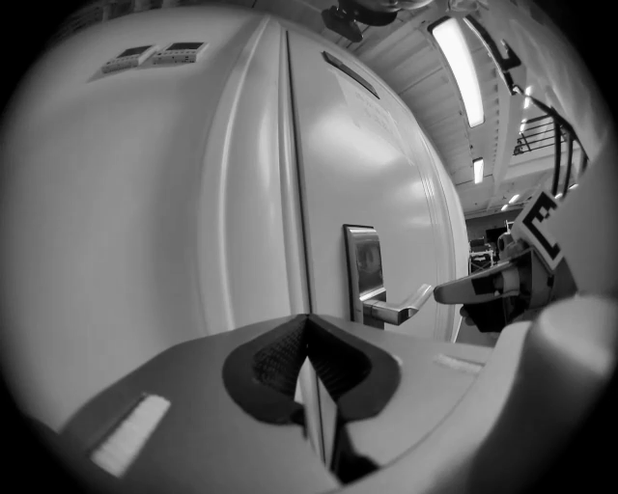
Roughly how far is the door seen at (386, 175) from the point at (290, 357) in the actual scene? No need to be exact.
0.37 m
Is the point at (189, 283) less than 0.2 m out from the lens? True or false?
True
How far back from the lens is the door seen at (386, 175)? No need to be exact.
0.29 m
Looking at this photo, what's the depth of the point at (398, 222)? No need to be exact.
0.29 m
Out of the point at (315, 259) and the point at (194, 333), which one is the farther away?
The point at (315, 259)
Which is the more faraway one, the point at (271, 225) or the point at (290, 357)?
The point at (271, 225)
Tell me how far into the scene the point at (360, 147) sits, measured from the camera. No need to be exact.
0.25 m
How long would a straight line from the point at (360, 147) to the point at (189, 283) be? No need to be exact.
0.34 m
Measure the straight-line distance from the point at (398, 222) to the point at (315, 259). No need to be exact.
0.24 m
